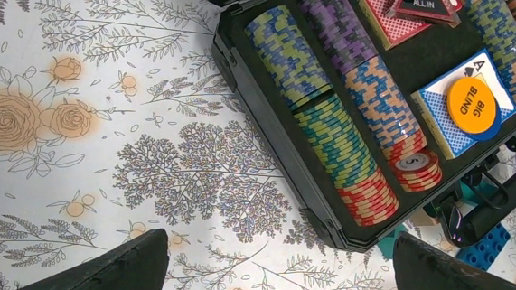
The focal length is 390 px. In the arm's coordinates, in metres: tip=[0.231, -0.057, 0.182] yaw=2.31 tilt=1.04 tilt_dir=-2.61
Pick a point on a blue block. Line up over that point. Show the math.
Blue block: at (479, 255)
Going straight down, the gripper lands at: (209, 239)
Error right in the image ≈ 0.268 m
Error up in the image ≈ -0.017 m
Image right, in the arm's axes = (cos(yaw), sin(yaw)) = (cos(2.31), sin(2.31)) = (-0.674, 0.739)
Image up, in the arm's axes = (-sin(yaw), cos(yaw)) = (-0.739, -0.674)
Move = error right × image right + error up × image up = 0.268 × (-0.674, 0.739) + (-0.017) × (-0.739, -0.674) = (-0.168, 0.210) m
Goal = tip + move = (0.231, -0.057) + (-0.168, 0.210) = (0.063, 0.153) m
Length of the move = √((-0.168)² + 0.210²) = 0.269 m
Lined up already (within 0.02 m)? 0.269 ≥ 0.02, so no
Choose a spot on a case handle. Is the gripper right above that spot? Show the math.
Case handle: at (465, 229)
Going straight down, the gripper lands at: (209, 239)
Error right in the image ≈ 0.226 m
Error up in the image ≈ 0.008 m
Image right, in the arm's axes = (cos(yaw), sin(yaw)) = (cos(2.31), sin(2.31)) = (-0.674, 0.739)
Image up, in the arm's axes = (-sin(yaw), cos(yaw)) = (-0.739, -0.674)
Move = error right × image right + error up × image up = 0.226 × (-0.674, 0.739) + 0.008 × (-0.739, -0.674) = (-0.158, 0.162) m
Goal = tip + move = (0.231, -0.057) + (-0.158, 0.162) = (0.073, 0.105) m
Length of the move = √((-0.158)² + 0.162²) = 0.226 m
Lined up (within 0.02 m)? 0.226 ≥ 0.02, so no
